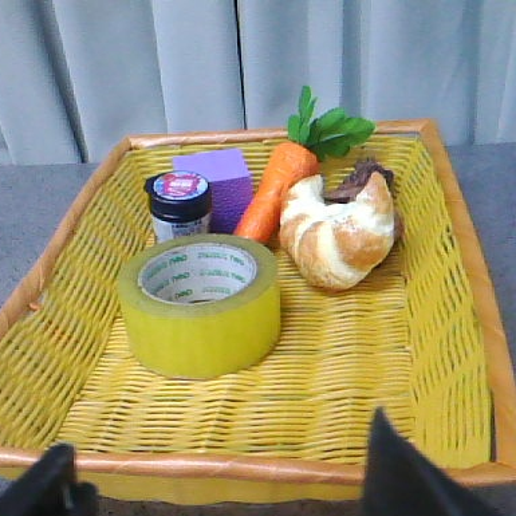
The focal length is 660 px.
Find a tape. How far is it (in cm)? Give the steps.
Location: (229, 311)
Endpoints: (124, 319), (278, 293)
Span in the image = sqrt((278 - 124)^2 + (319 - 293)^2) = 156 px
Physical span: about 10.3 cm
Depth = focal length * physical span / span in the image = 660 * 10.3 / 156 = 43.6 cm
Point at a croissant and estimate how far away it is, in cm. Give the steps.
Location: (337, 241)
Endpoints: (279, 234), (395, 229)
Span in the image = sqrt((395 - 279)^2 + (234 - 229)^2) = 116 px
Physical span: about 8.9 cm
Depth = focal length * physical span / span in the image = 660 * 8.9 / 116 = 50.6 cm
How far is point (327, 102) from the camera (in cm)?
72.2
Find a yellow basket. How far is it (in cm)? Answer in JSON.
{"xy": [410, 342], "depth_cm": 44.7}
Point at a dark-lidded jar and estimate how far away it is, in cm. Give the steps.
Location: (181, 195)
Endpoints: (151, 209), (211, 197)
Span in the image = sqrt((211 - 151)^2 + (209 - 197)^2) = 61 px
Physical span: about 4.6 cm
Depth = focal length * physical span / span in the image = 660 * 4.6 / 61 = 49.8 cm
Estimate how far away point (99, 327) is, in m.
0.478
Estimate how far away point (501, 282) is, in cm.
50.5
